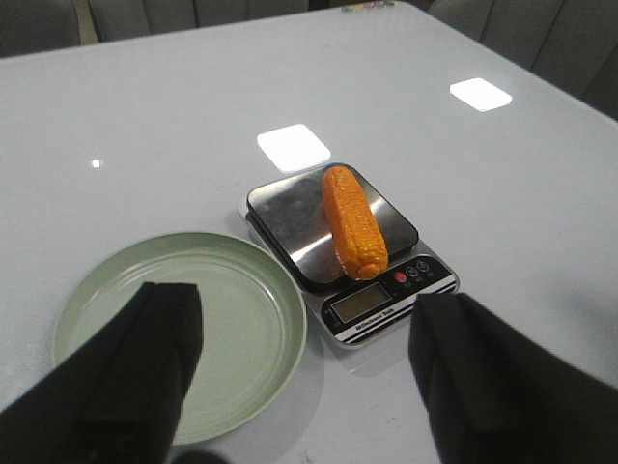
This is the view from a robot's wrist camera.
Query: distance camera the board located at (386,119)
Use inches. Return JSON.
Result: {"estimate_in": null}
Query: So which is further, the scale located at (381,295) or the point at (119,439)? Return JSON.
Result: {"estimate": "scale located at (381,295)"}
